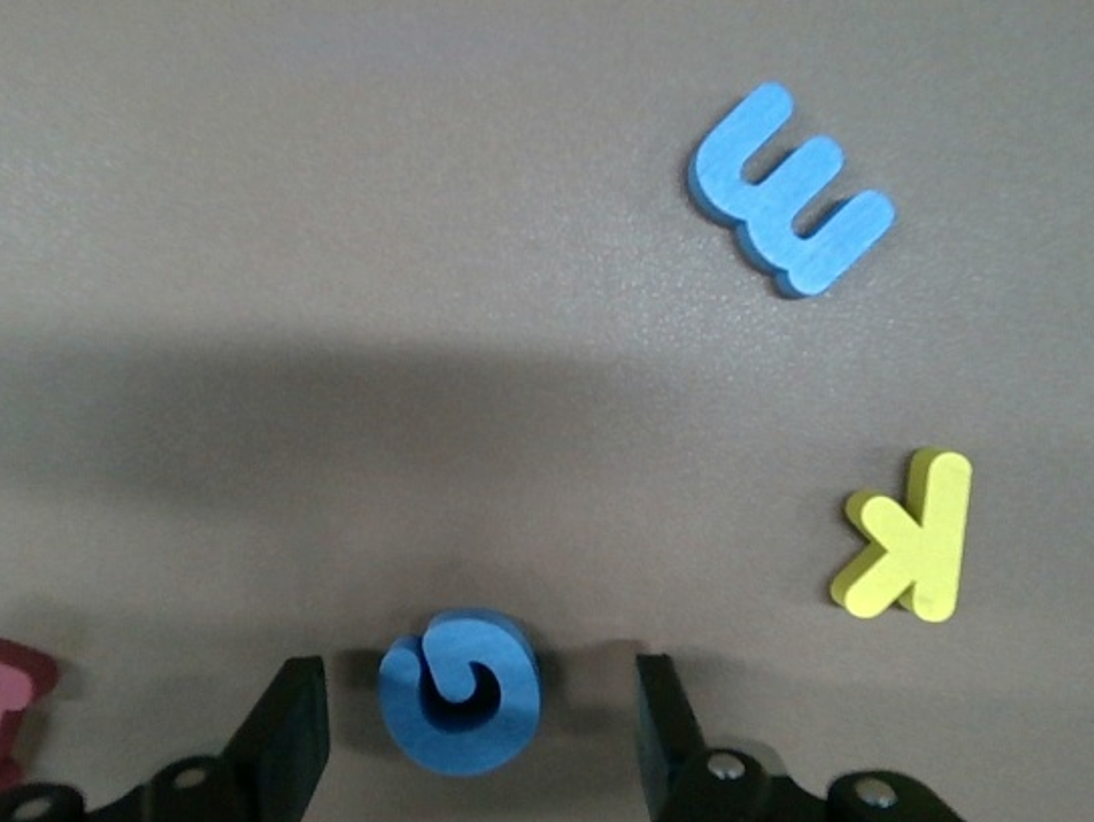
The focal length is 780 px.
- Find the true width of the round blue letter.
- Approx. 1.3 inches
